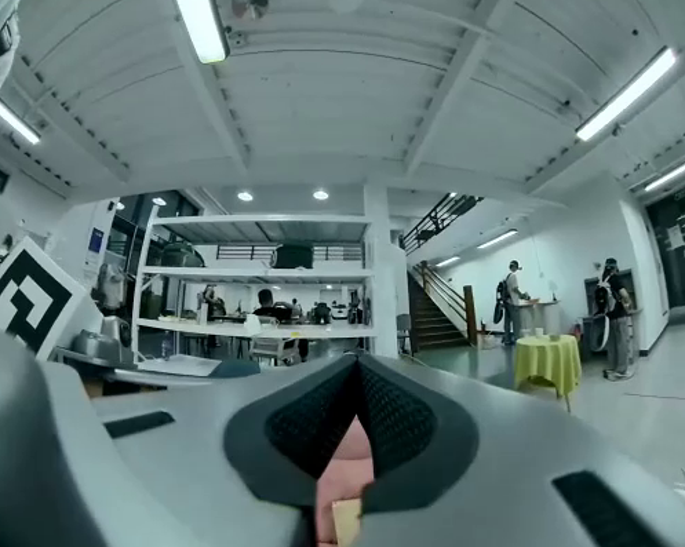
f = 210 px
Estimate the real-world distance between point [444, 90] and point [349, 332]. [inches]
Around 78.5 in
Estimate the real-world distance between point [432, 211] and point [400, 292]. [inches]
Around 126.5 in
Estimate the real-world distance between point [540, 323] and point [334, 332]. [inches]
Around 153.9 in
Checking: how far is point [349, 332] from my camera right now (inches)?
Around 55.2 in
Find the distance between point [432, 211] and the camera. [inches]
Around 223.9 in
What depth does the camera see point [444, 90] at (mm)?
Around 1158 mm
